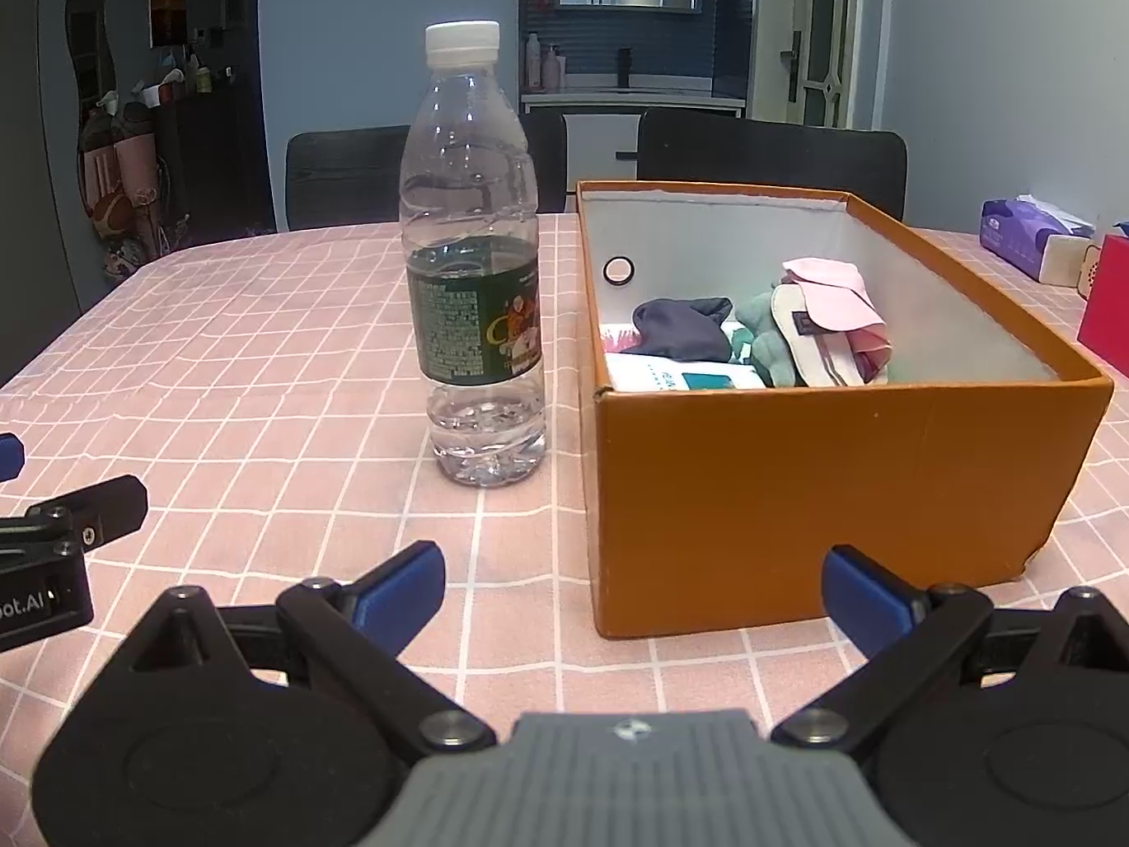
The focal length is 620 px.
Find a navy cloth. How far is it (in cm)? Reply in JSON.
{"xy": [675, 328], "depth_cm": 34.8}
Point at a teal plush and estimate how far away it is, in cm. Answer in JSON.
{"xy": [770, 357], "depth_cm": 35.6}
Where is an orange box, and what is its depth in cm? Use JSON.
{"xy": [720, 499], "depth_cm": 20.3}
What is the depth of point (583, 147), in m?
2.037
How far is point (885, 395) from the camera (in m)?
0.190
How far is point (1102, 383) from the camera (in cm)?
20.3
